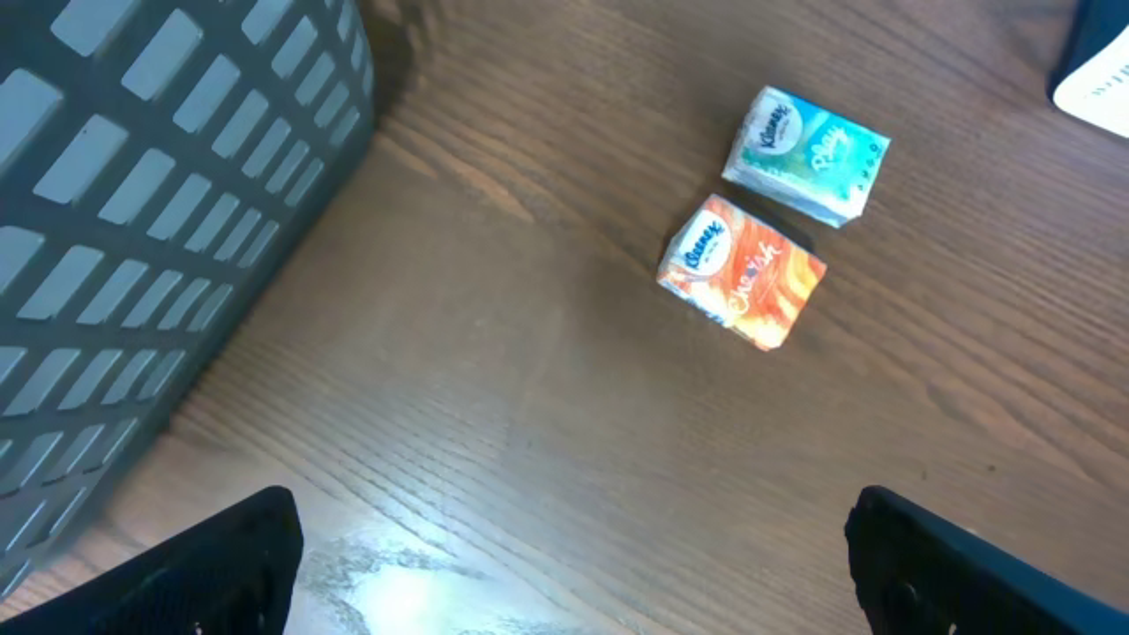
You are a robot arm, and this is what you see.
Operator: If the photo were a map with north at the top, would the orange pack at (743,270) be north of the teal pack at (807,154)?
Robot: No
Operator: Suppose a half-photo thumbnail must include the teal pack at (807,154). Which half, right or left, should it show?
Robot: Right
